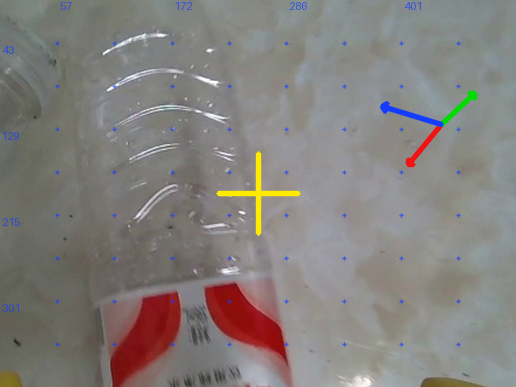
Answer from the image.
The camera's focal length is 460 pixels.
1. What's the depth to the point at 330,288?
216 millimetres.
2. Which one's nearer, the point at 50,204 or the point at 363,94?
The point at 50,204.
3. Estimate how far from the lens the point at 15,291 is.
171 millimetres.
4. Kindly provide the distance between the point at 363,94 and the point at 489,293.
123 millimetres.
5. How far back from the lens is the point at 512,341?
239 millimetres.
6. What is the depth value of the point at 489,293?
244 millimetres.
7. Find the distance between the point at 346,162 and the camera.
241 millimetres.
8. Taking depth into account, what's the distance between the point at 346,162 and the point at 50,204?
143 millimetres.
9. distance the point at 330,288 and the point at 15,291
136 millimetres.
